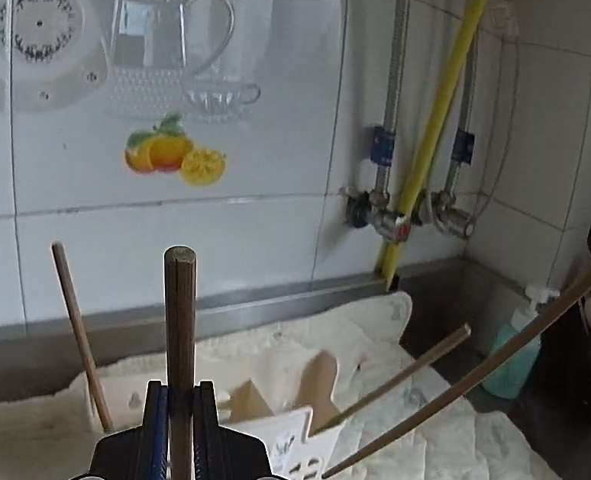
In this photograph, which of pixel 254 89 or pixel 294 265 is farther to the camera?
pixel 294 265

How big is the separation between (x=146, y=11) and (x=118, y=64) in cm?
5.3

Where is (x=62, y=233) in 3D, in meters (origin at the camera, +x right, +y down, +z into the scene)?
(-0.204, -0.008, 0.380)

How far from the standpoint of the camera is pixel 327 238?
22.31 inches

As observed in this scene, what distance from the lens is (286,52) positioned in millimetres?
447

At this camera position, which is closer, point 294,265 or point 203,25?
point 203,25

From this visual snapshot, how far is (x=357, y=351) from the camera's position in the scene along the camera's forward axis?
0.61m

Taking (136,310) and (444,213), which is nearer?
(136,310)

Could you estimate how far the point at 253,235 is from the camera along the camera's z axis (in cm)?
50.3

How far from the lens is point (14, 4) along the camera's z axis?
11.31 inches

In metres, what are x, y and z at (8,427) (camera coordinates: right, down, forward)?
(-0.267, 0.180, 0.360)

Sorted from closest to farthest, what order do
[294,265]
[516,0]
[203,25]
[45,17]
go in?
1. [45,17]
2. [203,25]
3. [294,265]
4. [516,0]

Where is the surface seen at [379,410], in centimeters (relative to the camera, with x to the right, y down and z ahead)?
(10.8, 19.9, 53.4)

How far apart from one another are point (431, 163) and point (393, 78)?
0.486 ft

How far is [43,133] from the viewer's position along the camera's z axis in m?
0.34

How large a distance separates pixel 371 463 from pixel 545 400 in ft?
1.12

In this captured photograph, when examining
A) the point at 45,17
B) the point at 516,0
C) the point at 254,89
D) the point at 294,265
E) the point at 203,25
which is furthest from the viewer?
the point at 516,0

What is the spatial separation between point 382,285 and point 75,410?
41.0cm

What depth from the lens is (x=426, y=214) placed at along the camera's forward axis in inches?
24.65

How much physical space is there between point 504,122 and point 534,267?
0.726 ft

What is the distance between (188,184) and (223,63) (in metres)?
0.12

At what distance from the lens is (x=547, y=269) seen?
634 millimetres

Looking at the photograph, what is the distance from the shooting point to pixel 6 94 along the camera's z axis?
31.0cm
